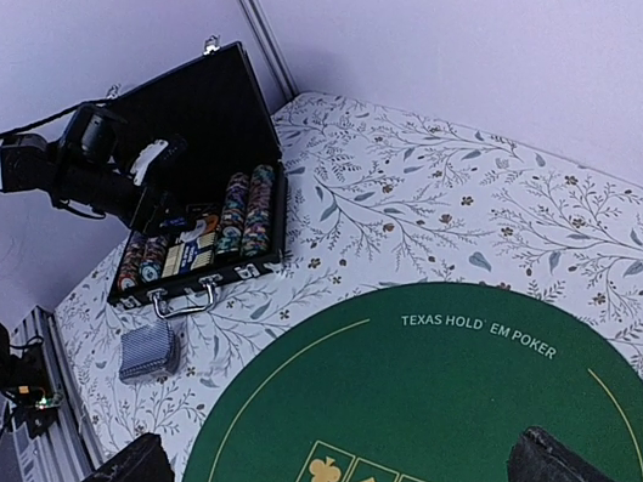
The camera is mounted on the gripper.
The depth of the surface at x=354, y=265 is 50.4 cm.
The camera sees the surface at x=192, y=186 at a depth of 69.0 cm.
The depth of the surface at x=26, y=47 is 53.2 cm.
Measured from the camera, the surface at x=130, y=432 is 44.6 cm away.
